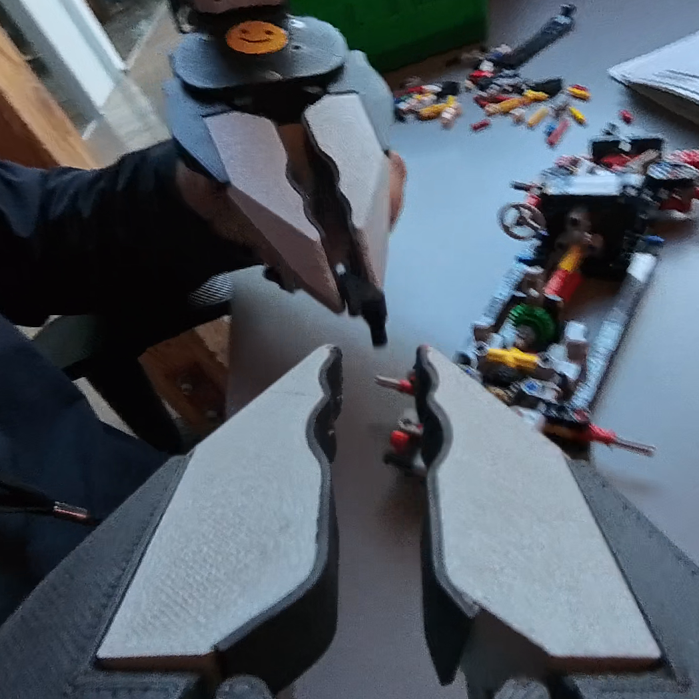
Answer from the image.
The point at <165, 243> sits 40.6 cm from the camera.
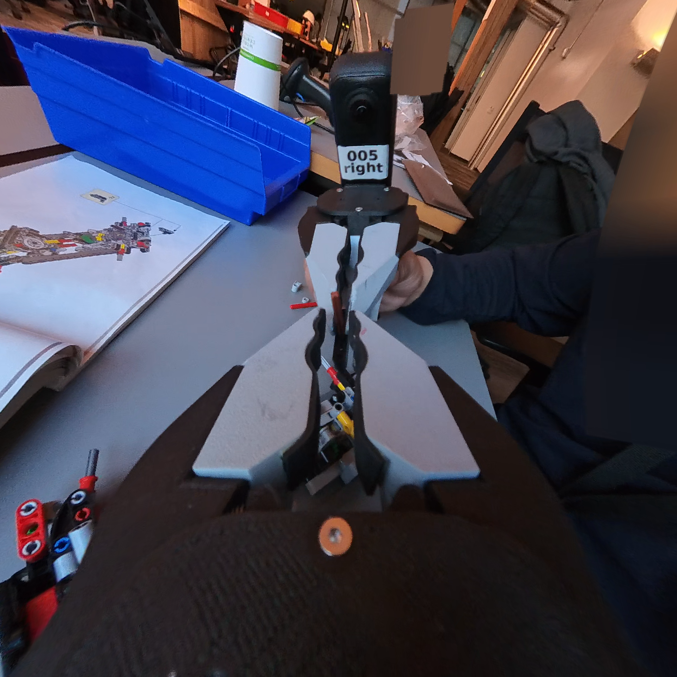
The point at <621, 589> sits 19.2 cm from the camera.
